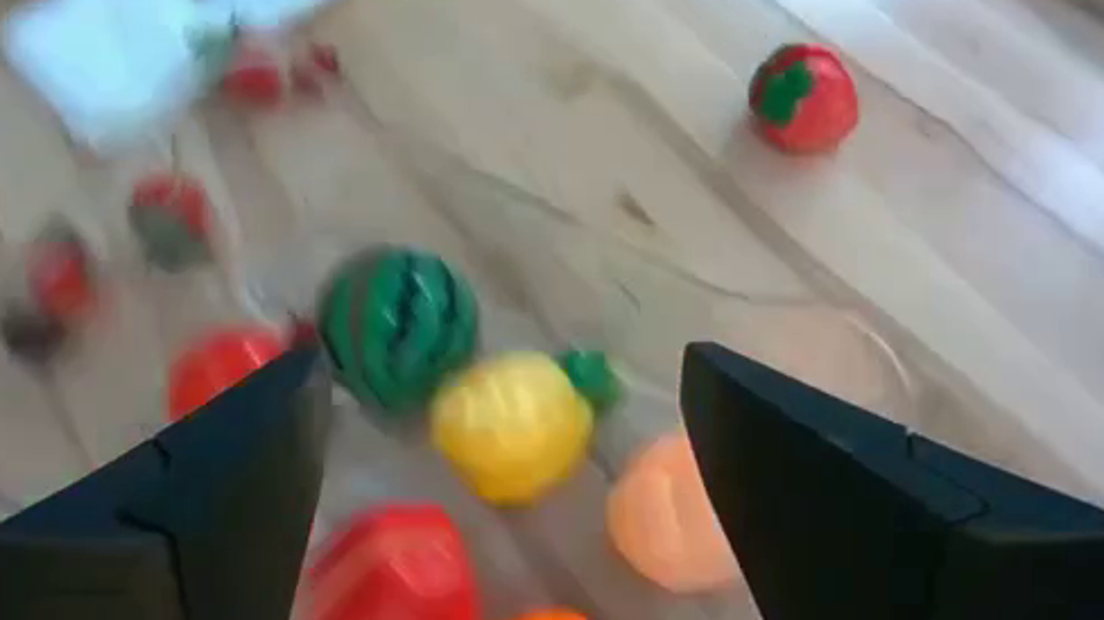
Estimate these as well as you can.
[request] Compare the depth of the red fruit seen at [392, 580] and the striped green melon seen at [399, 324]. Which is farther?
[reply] The striped green melon.
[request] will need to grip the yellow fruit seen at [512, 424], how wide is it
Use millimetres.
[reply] 50 mm.
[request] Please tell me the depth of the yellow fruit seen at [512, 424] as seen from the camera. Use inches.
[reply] 9.9 in.
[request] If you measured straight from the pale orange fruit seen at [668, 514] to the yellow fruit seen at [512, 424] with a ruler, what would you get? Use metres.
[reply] 0.058 m.
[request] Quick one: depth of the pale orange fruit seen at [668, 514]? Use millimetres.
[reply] 237 mm.
